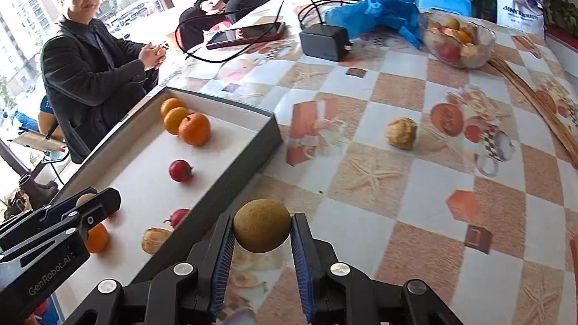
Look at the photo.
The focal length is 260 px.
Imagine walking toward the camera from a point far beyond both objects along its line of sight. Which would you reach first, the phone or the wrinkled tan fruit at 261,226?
The phone
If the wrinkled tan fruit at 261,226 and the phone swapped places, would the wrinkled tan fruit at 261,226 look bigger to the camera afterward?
No
